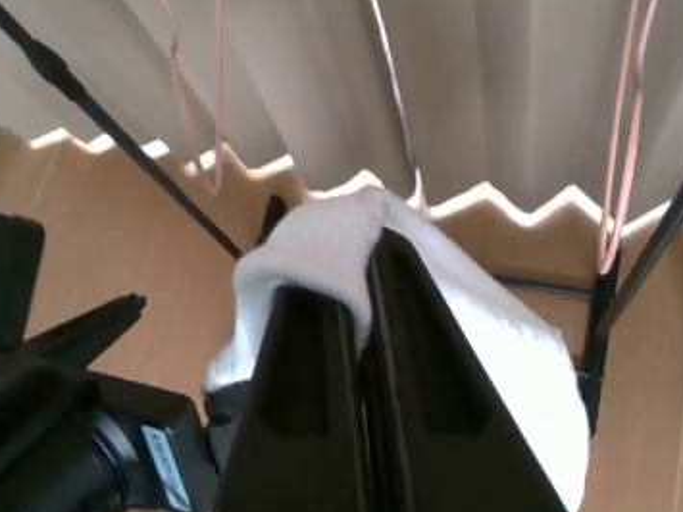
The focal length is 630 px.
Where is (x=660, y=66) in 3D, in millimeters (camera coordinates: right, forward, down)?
(436, 899, -261)

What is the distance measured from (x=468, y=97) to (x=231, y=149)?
656 millimetres

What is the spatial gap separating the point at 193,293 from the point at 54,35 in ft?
2.21

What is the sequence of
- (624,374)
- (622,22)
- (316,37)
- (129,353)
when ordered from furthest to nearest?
(129,353), (624,374), (316,37), (622,22)

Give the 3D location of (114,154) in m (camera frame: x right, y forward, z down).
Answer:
(-0.664, 1.802, -0.294)

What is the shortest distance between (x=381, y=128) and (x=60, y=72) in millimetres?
617

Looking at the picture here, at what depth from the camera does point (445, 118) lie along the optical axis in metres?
1.17

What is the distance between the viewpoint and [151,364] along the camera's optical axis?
1538 mm

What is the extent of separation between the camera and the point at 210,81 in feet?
4.09

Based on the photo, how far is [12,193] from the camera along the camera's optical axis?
72.39 inches

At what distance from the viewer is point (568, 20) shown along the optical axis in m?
0.87

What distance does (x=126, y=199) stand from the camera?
5.703 ft

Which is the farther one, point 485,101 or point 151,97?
point 151,97

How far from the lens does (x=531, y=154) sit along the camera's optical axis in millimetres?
1188

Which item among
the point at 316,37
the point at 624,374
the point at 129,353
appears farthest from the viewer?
the point at 129,353

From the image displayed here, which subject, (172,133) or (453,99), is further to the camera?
(172,133)

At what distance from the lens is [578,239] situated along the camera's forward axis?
1.42 metres

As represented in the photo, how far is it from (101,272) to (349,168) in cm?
73.0

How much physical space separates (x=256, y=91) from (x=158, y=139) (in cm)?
54.1

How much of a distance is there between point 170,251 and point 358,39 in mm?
875

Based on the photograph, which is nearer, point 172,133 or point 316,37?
point 316,37

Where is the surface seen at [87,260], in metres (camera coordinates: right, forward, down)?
(-0.701, 1.693, 0.012)

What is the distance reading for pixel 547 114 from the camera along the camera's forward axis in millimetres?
1071
